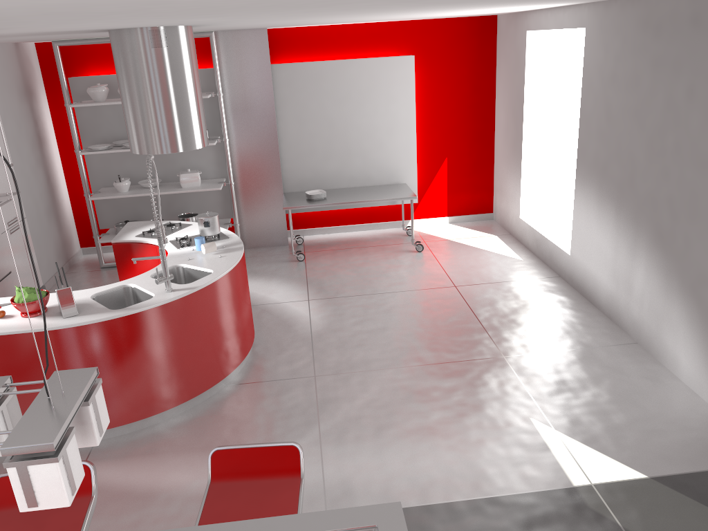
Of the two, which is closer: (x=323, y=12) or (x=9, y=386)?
(x=9, y=386)

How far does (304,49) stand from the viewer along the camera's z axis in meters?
7.41

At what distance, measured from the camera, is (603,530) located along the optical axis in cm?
313

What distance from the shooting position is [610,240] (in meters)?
5.24

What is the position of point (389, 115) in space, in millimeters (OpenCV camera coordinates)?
(435, -1837, 7489)

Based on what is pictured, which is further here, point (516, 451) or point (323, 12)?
point (323, 12)

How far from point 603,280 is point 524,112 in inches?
95.5

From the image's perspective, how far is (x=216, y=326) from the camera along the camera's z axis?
445 cm

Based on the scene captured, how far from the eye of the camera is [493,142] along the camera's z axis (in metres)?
8.04

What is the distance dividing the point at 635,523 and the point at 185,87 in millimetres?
4262

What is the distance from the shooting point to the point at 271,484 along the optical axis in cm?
251

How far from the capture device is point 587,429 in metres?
3.93

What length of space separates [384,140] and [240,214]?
6.63 ft

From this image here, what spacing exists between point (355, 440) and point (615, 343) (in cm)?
237

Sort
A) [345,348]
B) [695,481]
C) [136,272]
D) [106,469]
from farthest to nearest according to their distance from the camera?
[136,272]
[345,348]
[106,469]
[695,481]

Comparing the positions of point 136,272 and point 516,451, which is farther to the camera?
point 136,272

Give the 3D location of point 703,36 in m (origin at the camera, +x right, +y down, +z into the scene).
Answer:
(2.18, -1.43, 3.83)

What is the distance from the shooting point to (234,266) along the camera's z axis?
4642 millimetres

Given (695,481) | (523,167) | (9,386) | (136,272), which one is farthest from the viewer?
(523,167)

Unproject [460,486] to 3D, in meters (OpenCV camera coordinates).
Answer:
(0.61, 1.26, 3.50)

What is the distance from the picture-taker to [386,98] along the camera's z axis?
292 inches

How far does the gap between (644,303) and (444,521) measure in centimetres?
258

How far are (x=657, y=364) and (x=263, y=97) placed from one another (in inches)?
198
